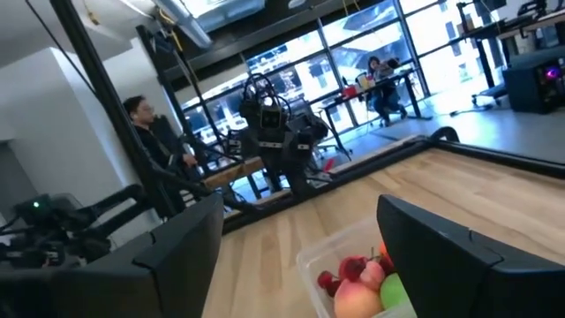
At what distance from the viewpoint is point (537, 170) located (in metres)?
0.461

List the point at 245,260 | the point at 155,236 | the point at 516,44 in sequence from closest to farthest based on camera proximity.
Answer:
the point at 155,236 < the point at 245,260 < the point at 516,44

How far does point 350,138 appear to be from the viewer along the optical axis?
432.3cm

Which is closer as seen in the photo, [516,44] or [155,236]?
[155,236]

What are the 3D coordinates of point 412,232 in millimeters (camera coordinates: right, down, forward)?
(39, 22, 85)

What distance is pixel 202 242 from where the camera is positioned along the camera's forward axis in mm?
82

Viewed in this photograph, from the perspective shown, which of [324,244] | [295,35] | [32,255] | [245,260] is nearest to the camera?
[324,244]

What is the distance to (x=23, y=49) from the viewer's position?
10.602ft

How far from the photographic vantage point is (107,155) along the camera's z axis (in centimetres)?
338.9

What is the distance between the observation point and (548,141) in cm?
218.1

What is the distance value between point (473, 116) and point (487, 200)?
3709mm

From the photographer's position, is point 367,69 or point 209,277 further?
point 367,69

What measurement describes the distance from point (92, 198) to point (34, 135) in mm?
976

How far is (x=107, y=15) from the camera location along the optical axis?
11.167 feet

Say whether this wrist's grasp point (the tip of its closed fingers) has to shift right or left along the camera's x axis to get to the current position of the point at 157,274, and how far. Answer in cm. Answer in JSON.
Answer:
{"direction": "left", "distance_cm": 3.6}

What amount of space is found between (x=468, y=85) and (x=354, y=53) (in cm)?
173.4

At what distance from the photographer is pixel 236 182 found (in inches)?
70.38

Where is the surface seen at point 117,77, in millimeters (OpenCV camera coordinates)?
(-2255, -1112, 3931)

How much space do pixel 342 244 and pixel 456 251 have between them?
0.346 meters

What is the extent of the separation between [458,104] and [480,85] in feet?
1.794

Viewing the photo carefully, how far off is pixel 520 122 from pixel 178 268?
11.688 ft

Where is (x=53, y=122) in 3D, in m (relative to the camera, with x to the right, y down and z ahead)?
(-2.672, -0.419, 3.332)

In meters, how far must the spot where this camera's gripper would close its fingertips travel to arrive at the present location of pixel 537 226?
0.403

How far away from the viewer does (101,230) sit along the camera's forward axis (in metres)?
0.813

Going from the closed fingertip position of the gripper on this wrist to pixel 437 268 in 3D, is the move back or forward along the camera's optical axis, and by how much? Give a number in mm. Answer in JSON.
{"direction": "back", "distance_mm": 35}

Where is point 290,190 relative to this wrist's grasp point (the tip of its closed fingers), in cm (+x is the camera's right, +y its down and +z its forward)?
(1.6, 7.6, 74.3)

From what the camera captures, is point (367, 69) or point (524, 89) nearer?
point (524, 89)
